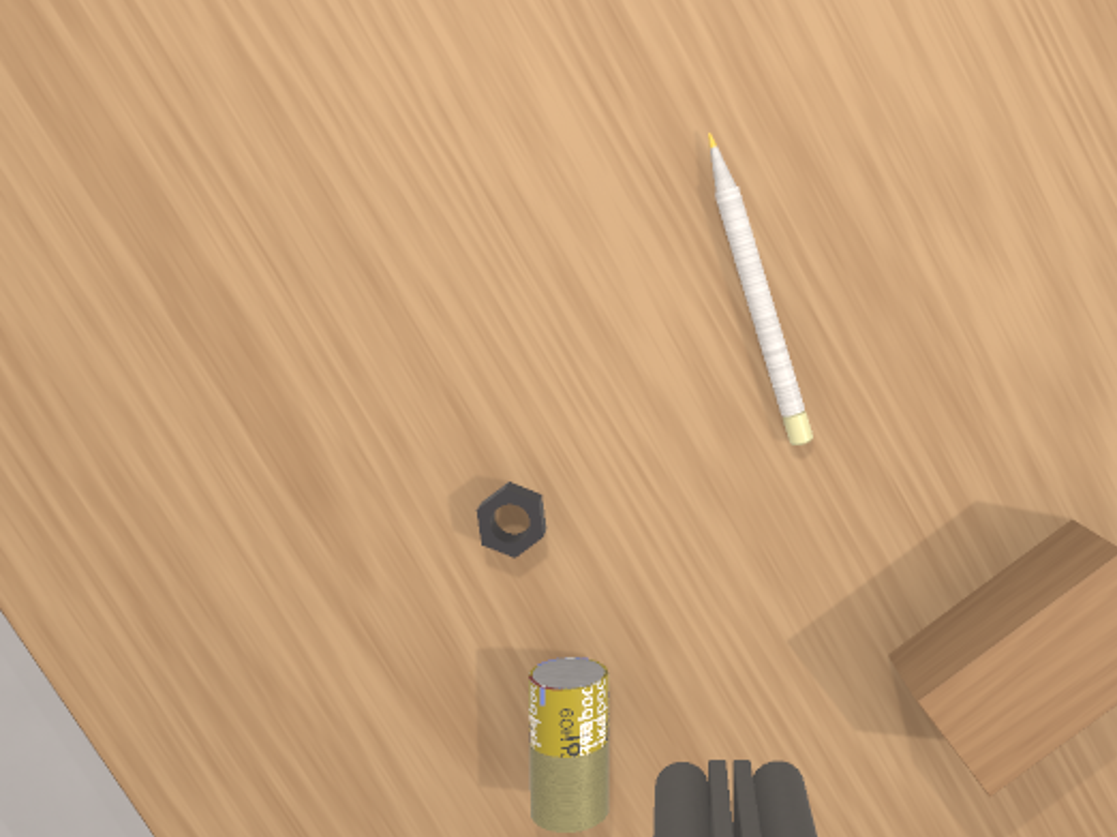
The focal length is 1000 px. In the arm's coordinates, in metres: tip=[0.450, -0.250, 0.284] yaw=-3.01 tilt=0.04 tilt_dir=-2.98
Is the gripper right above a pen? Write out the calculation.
Pen: at (760, 300)
Where the gripper would land: (661, 415)
Error right in the image ≈ 0.041 m
Error up in the image ≈ 0.049 m
Image right, in the arm's axes = (cos(yaw), sin(yaw)) = (cos(-3.01), sin(-3.01)) = (-0.991, -0.131)
Image up, in the arm's axes = (-sin(yaw), cos(yaw)) = (0.131, -0.991)
Move = error right × image right + error up × image up = 0.041 × (-0.991, -0.131) + 0.049 × (0.131, -0.991) = (-0.034, -0.054) m
Target = tip + move = (0.450, -0.250) + (-0.034, -0.054) = (0.416, -0.304) m
Length of the move = √((-0.034)² + (-0.054)²) = 0.064 m
Lined up (within 0.02 m)? 0.064 ≥ 0.02, so no
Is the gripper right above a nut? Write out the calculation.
Nut: at (497, 534)
Where the gripper would land: (661, 415)
Error right in the image ≈ -0.069 m
Error up in the image ≈ -0.047 m
Image right, in the arm's axes = (cos(yaw), sin(yaw)) = (cos(-3.01), sin(-3.01)) = (-0.991, -0.131)
Image up, in the arm's axes = (-sin(yaw), cos(yaw)) = (0.131, -0.991)
Move = error right × image right + error up × image up = -0.069 × (-0.991, -0.131) + (-0.047) × (0.131, -0.991) = (0.062, 0.056) m
Target = tip + move = (0.450, -0.250) + (0.062, 0.056) = (0.512, -0.194) m
Length of the move = √(0.062² + 0.056²) = 0.084 m
Lined up (within 0.02 m)? 0.084 ≥ 0.02, so no
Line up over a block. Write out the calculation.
Block: at (1038, 653)
Where the gripper would land: (661, 415)
Error right in the image ≈ 0.146 m
Error up in the image ≈ -0.089 m
Image right, in the arm's axes = (cos(yaw), sin(yaw)) = (cos(-3.01), sin(-3.01)) = (-0.991, -0.131)
Image up, in the arm's axes = (-sin(yaw), cos(yaw)) = (0.131, -0.991)
Move = error right × image right + error up × image up = 0.146 × (-0.991, -0.131) + (-0.089) × (0.131, -0.991) = (-0.156, 0.069) m
Target = tip + move = (0.450, -0.250) + (-0.156, 0.069) = (0.294, -0.181) m
Length of the move = √((-0.156)² + 0.069²) = 0.171 m
Already lined up (within 0.02 m)? 0.171 ≥ 0.02, so no
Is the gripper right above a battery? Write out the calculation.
Battery: at (568, 743)
Where the gripper would land: (661, 415)
Error right in the image ≈ -0.040 m
Error up in the image ≈ -0.127 m
Image right, in the arm's axes = (cos(yaw), sin(yaw)) = (cos(-3.01), sin(-3.01)) = (-0.991, -0.131)
Image up, in the arm's axes = (-sin(yaw), cos(yaw)) = (0.131, -0.991)
Move = error right × image right + error up × image up = -0.040 × (-0.991, -0.131) + (-0.127) × (0.131, -0.991) = (0.023, 0.131) m
Target = tip + move = (0.450, -0.250) + (0.023, 0.131) = (0.473, -0.119) m
Length of the move = √(0.023² + 0.131²) = 0.133 m
Lined up (within 0.02 m)? 0.133 ≥ 0.02, so no
